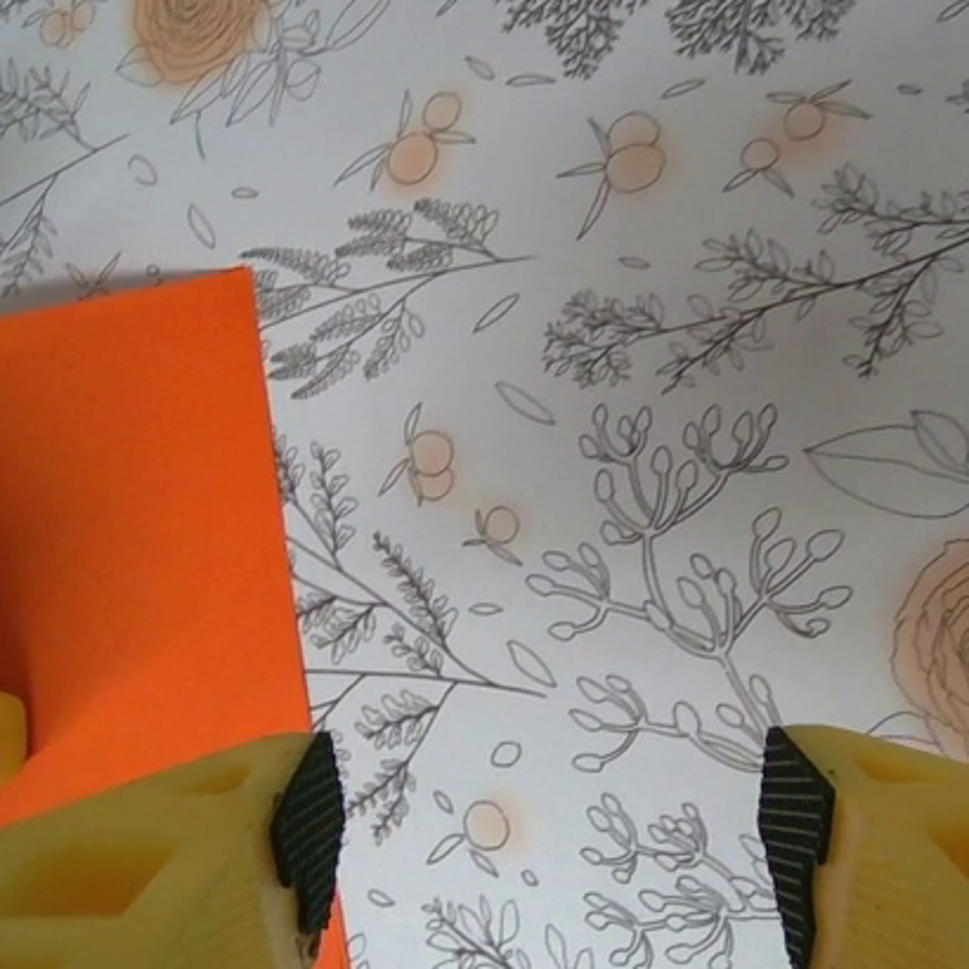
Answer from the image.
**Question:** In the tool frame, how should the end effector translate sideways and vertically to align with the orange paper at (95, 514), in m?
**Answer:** To line the gripper up with the orange paper at (95, 514) in its own frame, it should move 0.098 metres to the left and 0.032 metres down.

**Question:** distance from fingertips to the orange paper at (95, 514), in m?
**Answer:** Right now, the orange paper at (95, 514) is 0.147 metres from the gripper tips.

